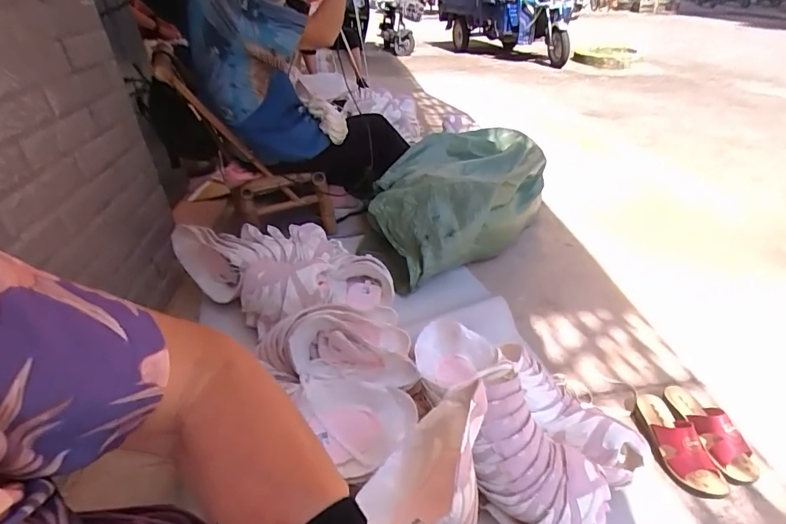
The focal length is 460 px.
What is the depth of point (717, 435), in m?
0.902
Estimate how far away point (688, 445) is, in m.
0.867
